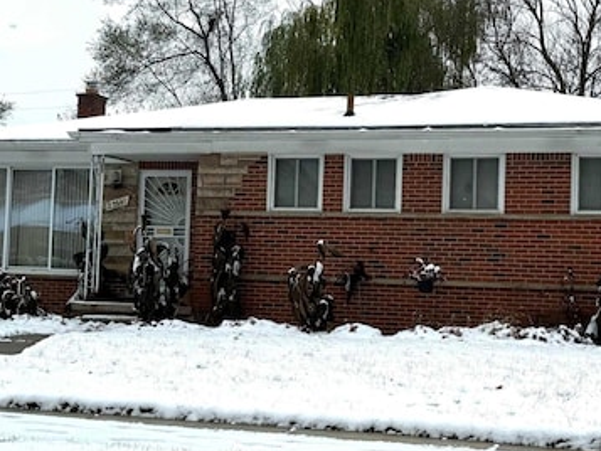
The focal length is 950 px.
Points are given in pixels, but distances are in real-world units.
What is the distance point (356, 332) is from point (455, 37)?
56.6 ft

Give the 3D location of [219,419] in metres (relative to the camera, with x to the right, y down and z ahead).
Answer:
(-0.70, 1.69, 8.35)

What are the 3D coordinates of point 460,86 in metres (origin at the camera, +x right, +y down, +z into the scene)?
(5.12, -4.45, 30.28)

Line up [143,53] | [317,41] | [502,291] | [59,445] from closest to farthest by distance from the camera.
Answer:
[59,445], [502,291], [317,41], [143,53]

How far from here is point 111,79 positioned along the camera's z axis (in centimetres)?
3926

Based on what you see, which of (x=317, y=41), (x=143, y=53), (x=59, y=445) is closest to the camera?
(x=59, y=445)

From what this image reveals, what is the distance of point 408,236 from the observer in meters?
14.4

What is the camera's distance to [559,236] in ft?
44.6

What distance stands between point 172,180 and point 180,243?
107 cm

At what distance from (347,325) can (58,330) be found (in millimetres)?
4287

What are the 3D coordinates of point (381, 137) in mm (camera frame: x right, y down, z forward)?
(1229, -1344, 14450)

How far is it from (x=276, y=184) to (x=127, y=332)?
132 inches

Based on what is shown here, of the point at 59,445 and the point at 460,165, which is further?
the point at 460,165

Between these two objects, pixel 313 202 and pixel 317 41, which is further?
pixel 317 41

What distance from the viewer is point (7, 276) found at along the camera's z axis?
648 inches

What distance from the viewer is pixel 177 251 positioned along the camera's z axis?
16.4 meters

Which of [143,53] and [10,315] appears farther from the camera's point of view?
[143,53]

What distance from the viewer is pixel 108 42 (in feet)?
128

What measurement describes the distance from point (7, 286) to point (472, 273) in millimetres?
7584

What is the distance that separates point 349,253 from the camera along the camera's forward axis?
1474 centimetres

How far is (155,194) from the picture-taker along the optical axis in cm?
1661

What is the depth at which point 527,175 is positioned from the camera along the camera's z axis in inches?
546

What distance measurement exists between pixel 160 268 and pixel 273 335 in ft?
7.98
